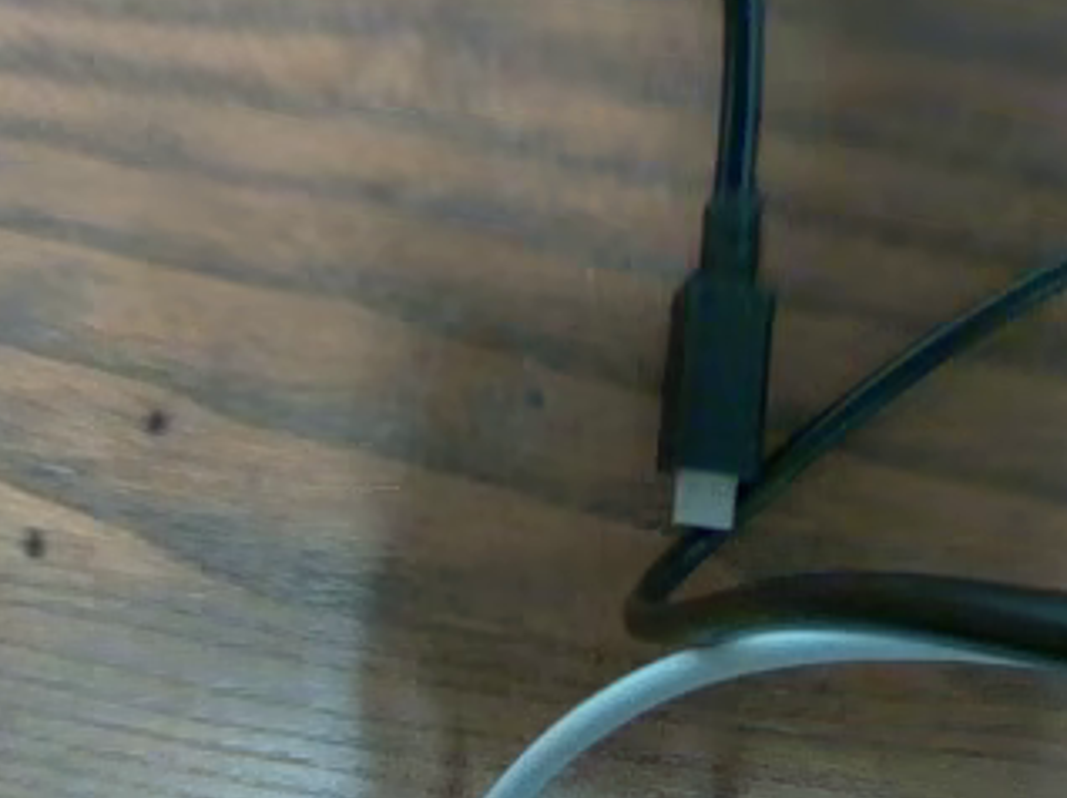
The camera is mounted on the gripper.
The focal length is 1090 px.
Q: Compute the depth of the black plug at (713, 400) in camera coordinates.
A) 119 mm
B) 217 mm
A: A
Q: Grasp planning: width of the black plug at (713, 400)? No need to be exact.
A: 11 mm
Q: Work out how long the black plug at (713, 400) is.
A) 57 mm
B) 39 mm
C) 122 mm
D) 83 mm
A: B
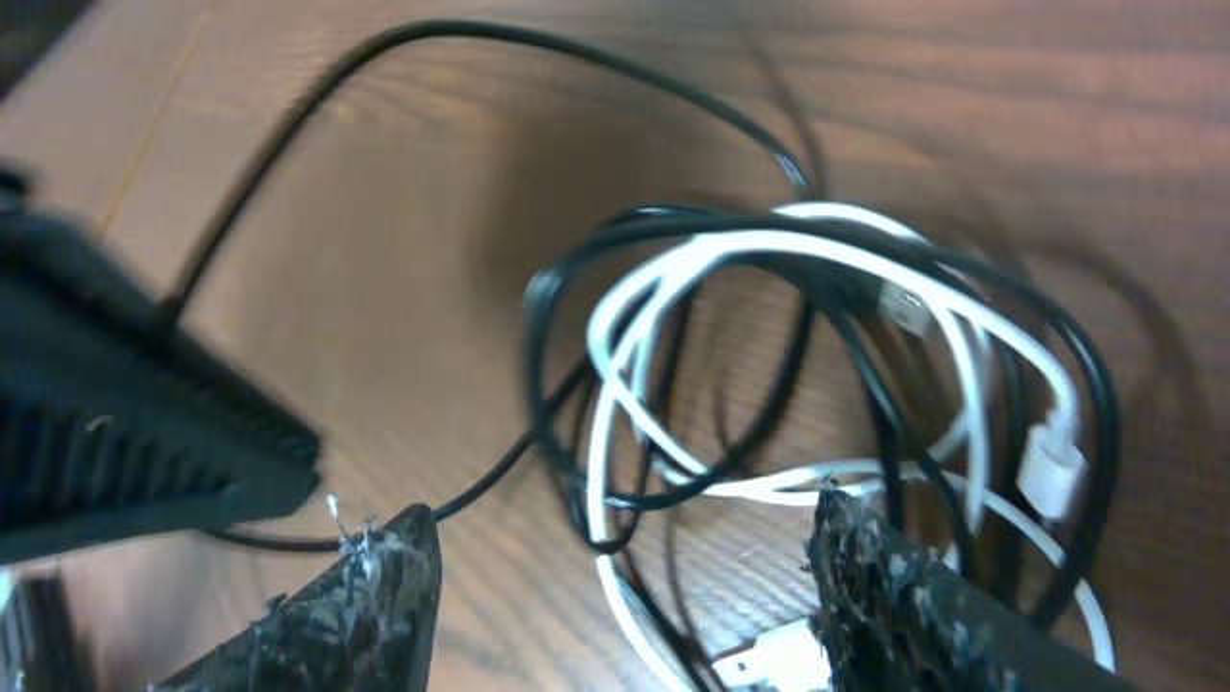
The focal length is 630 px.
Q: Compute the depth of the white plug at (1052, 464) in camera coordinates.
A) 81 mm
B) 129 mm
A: B
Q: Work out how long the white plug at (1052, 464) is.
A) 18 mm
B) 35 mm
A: A
